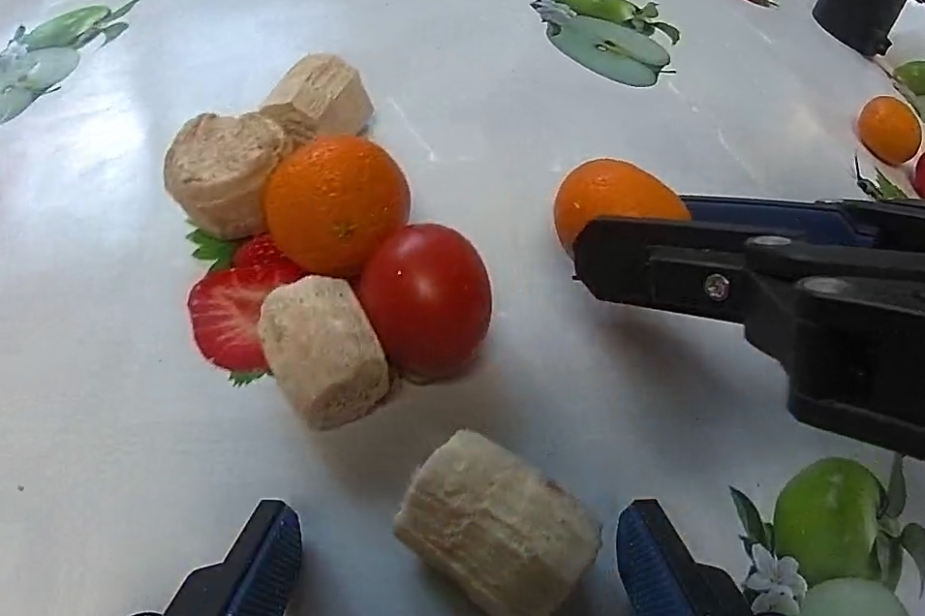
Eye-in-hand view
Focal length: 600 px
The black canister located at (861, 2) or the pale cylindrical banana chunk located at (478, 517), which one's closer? the pale cylindrical banana chunk
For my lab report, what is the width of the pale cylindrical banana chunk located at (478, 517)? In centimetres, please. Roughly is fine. 4cm
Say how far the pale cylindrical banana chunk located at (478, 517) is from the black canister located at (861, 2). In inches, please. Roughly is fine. 16in
